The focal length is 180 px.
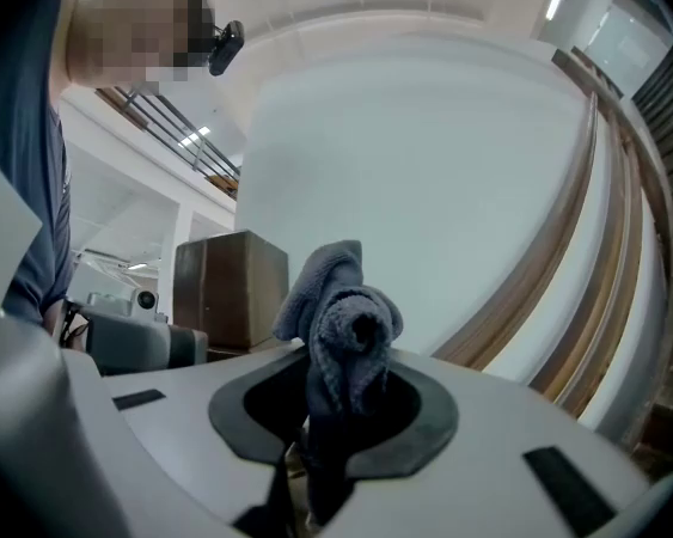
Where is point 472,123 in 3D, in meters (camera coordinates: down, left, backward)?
(-0.384, -0.362, -0.321)

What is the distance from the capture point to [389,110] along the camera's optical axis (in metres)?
0.366

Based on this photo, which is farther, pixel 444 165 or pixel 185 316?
pixel 444 165

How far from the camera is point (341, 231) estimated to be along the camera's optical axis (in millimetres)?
342

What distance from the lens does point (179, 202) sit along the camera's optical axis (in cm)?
173.5

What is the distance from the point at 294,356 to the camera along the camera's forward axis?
3.35 inches

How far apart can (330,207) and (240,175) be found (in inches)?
11.08

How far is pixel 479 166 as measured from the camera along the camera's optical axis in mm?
307

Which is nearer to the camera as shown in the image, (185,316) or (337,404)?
(337,404)

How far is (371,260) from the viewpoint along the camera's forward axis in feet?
1.061

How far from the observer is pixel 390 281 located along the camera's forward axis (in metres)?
0.312

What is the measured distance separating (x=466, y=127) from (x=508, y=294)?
42.6cm

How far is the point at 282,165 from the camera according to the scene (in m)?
0.393

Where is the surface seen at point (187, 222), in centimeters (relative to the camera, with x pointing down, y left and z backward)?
(-54.9, 188.1, -186.4)

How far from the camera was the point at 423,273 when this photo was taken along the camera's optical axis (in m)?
0.303

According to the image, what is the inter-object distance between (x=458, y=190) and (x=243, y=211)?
0.487 metres

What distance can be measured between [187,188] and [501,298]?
2927 millimetres

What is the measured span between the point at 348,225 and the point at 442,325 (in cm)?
25.4

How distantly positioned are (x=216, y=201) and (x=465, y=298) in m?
3.119

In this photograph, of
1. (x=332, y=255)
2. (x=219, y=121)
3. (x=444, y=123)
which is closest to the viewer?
(x=332, y=255)

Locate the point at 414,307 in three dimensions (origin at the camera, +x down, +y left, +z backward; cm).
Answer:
(6.9, -13.5, -29.7)

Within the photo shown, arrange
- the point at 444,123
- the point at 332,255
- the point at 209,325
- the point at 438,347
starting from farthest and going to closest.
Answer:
1. the point at 444,123
2. the point at 438,347
3. the point at 209,325
4. the point at 332,255

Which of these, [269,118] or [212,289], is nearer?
[212,289]
